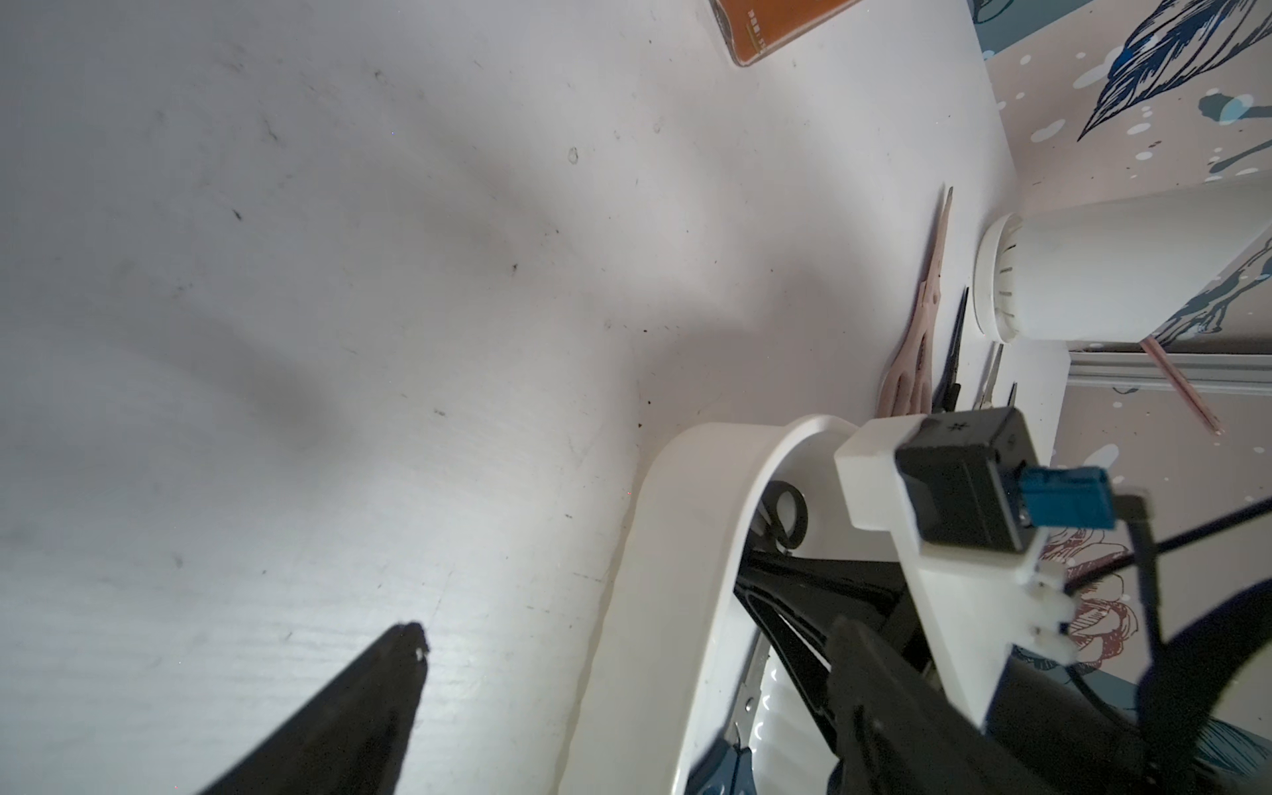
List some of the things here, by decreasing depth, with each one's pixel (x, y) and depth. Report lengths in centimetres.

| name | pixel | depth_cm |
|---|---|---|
| white cylindrical container | [1116, 271] | 35.1 |
| pink scissors | [906, 388] | 33.8 |

